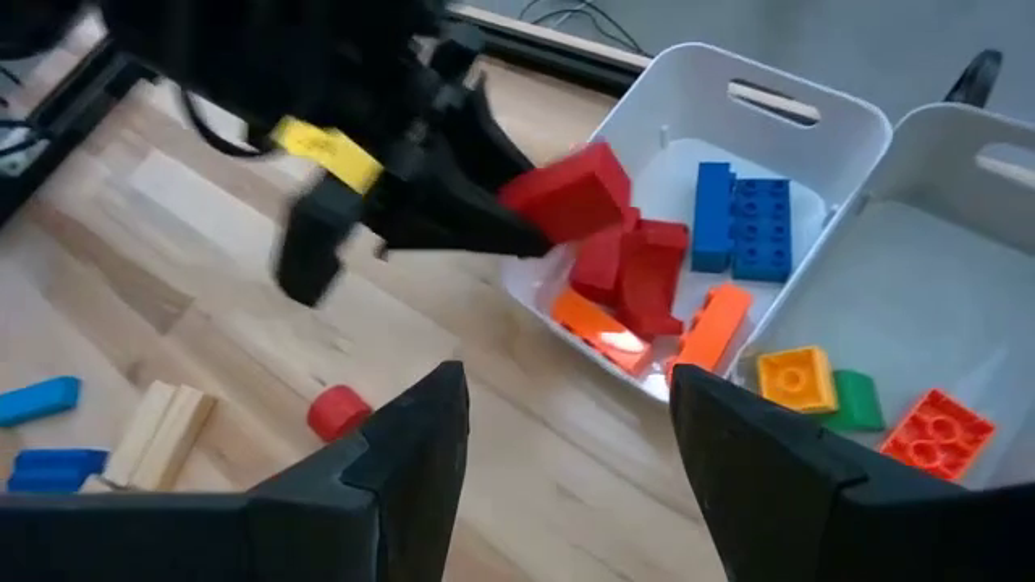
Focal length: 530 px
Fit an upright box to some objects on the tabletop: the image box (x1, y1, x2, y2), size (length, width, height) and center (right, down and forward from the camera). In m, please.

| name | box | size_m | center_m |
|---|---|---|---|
| blue block | [691, 162, 734, 273] | [0.065, 0.023, 0.038] | [0.125, -0.044, 0.337] |

